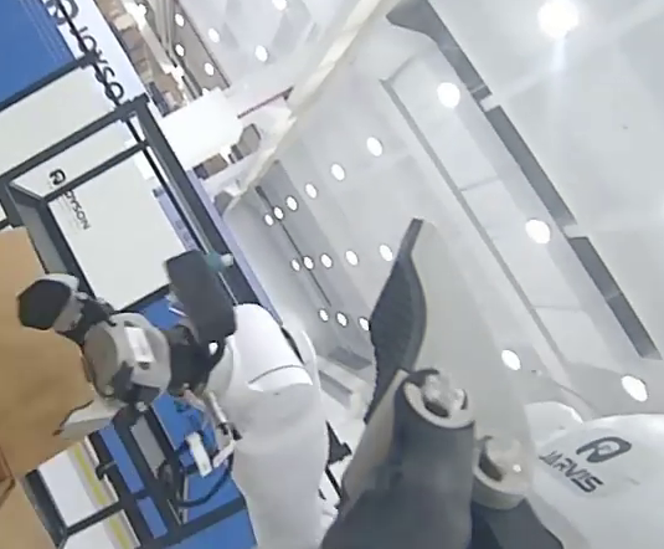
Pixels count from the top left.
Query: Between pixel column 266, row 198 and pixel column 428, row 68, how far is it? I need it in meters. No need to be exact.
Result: 2.04 meters
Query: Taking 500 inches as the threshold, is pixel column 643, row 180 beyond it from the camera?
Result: No
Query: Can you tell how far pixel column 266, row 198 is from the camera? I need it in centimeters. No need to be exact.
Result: 661 centimeters
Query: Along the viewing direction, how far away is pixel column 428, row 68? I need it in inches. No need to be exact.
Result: 228 inches
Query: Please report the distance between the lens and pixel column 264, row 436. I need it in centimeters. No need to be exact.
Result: 58 centimeters
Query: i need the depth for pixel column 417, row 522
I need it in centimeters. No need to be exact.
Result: 8 centimeters
